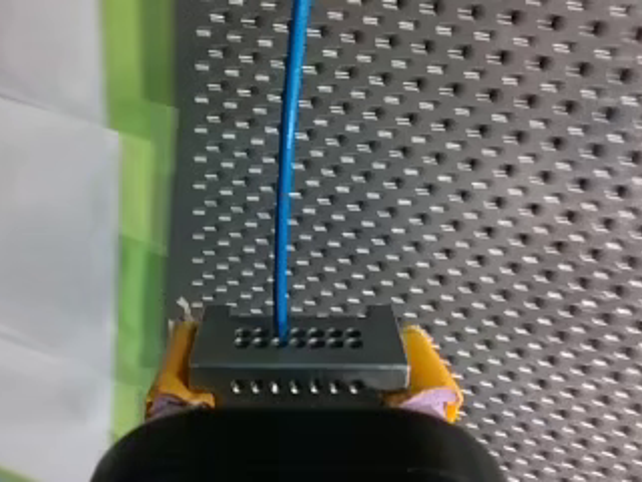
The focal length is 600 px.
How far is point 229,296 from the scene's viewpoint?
0.449 meters

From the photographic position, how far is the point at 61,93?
0.412 metres

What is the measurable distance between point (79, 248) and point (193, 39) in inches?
7.97

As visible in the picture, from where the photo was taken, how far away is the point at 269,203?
1.325ft

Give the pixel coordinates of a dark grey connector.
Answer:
(301, 350)

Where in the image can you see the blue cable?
(289, 179)

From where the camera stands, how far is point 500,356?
0.409 m

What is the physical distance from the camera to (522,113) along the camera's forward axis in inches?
13.26

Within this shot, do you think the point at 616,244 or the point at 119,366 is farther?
the point at 119,366

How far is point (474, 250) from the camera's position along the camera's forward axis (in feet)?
1.245

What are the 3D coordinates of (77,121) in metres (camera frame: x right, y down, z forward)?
(-0.171, -0.084, 0.418)

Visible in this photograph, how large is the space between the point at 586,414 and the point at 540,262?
0.120 meters

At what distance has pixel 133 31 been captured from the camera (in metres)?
0.377

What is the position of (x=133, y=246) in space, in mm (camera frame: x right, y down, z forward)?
(-143, 4, 454)

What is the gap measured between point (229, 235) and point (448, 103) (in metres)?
0.174

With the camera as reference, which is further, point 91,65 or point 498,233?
point 91,65

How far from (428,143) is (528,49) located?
0.232 feet

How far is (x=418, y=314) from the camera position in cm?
41.4

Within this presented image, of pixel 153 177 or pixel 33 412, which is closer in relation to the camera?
pixel 153 177
